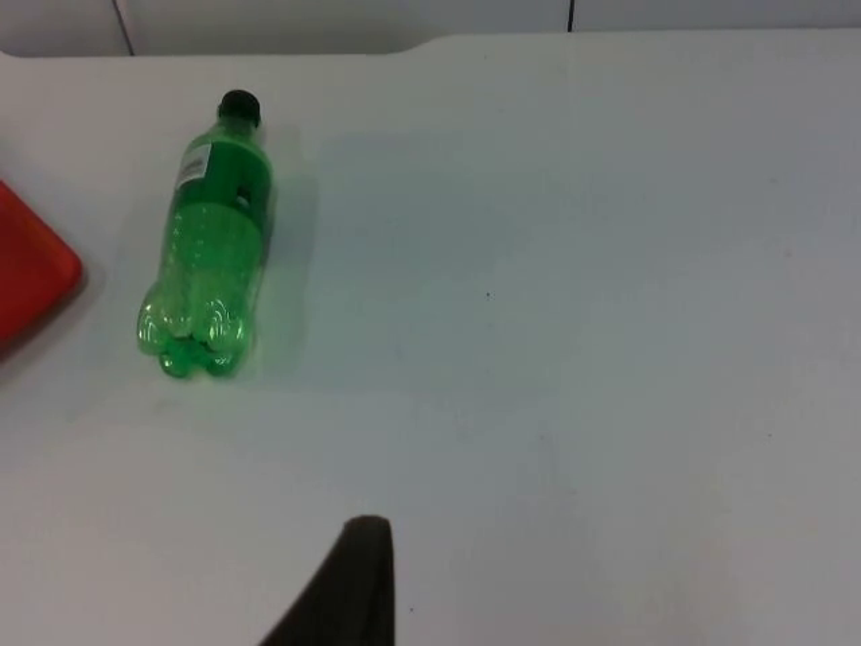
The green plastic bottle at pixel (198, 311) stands 0.063m high.
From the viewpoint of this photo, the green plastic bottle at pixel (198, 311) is 0.469m away.
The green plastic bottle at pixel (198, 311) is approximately 0.061m in width.
